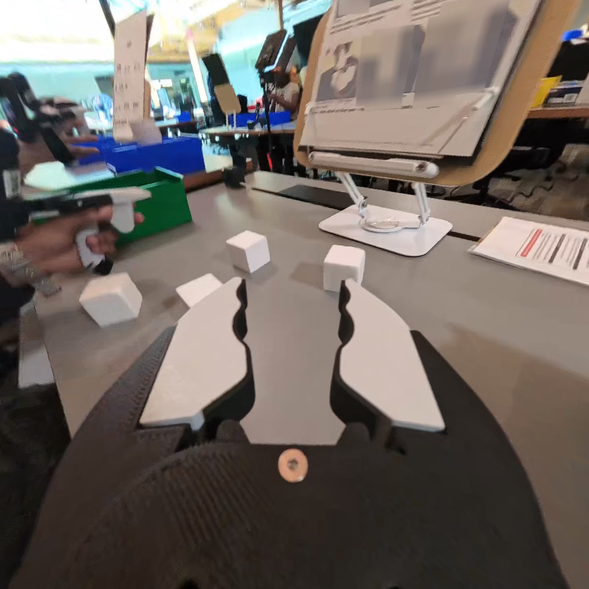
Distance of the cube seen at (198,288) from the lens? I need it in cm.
30.9

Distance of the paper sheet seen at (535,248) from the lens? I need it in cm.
39.6

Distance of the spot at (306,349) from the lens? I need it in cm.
28.2

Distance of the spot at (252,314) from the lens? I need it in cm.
33.5

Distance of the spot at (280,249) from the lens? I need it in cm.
47.0

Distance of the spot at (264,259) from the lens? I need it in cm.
42.8

